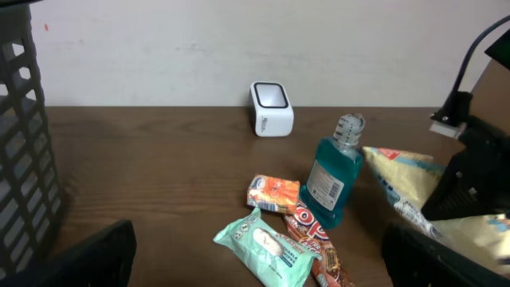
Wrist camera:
Q1. Which sits nearest the claw tips: the small orange packet located at [273, 192] or the green packet located at [279, 260]?
A1. green packet

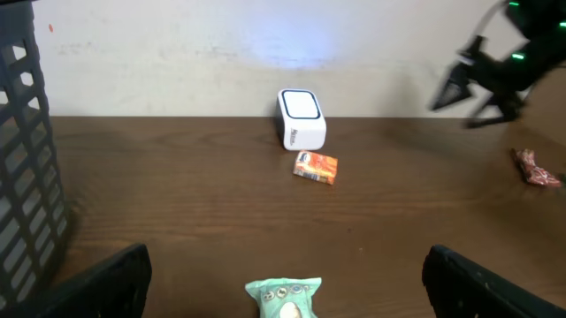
Q2. Which sits nearest the claw tips: the green packet located at [281, 295] or the small orange packet located at [315, 166]?
A2. green packet

